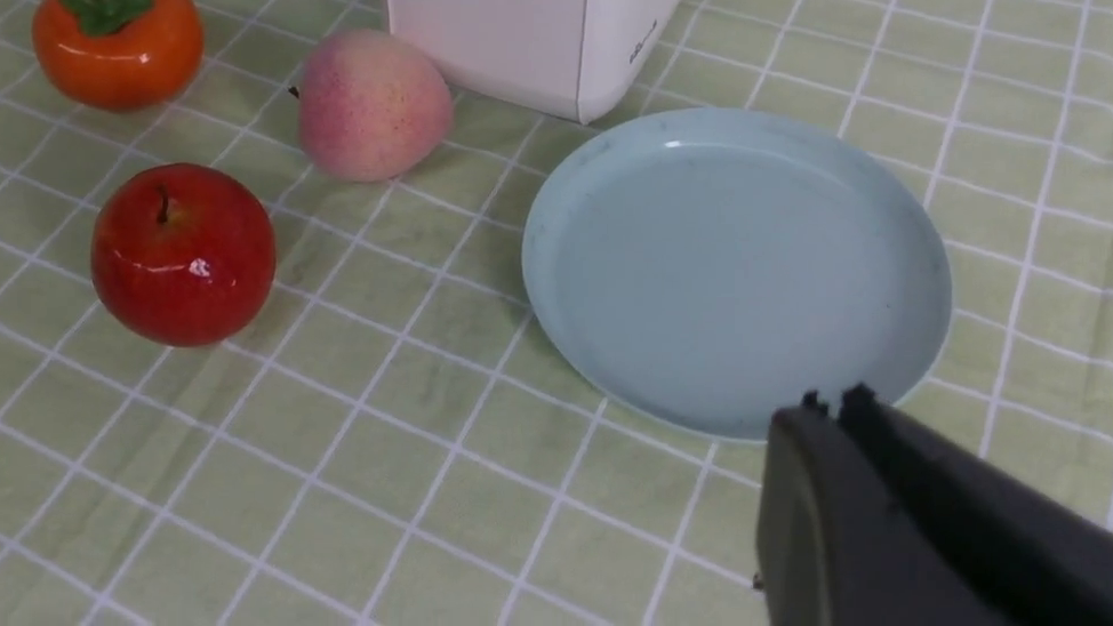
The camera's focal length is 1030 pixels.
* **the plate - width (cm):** 18.7
